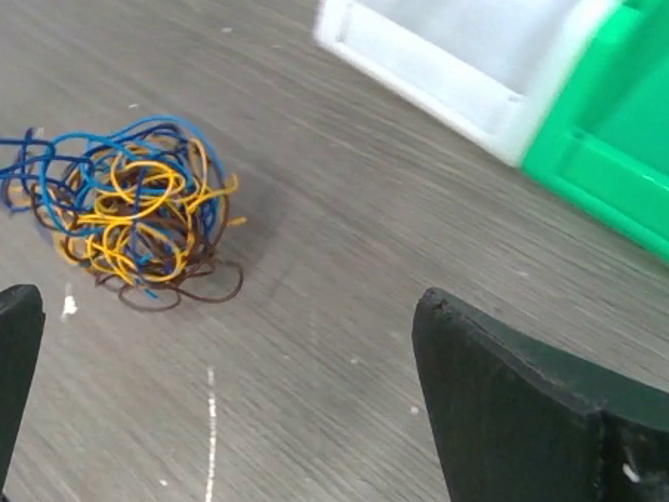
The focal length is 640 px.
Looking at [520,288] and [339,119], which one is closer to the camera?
[520,288]

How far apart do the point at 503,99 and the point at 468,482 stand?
0.646 ft

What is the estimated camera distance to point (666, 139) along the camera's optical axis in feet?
1.00

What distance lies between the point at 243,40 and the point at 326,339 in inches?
7.28

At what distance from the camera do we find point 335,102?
13.73 inches

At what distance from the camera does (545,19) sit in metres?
0.33

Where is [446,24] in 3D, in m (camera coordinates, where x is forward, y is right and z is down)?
(0.345, 0.058, -0.120)

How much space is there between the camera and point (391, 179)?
330mm

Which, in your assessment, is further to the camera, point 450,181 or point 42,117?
point 42,117

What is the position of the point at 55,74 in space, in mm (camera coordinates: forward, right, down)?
(402, -186, -118)

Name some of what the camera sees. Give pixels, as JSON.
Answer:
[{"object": "ball", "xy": [128, 209]}]

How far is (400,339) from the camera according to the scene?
30.8cm

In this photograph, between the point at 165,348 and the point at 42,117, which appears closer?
the point at 165,348

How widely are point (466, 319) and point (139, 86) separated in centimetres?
31.8

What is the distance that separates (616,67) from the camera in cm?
25.8

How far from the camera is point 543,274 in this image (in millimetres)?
303

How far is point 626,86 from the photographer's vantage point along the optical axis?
0.30 metres

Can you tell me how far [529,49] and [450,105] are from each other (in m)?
0.07
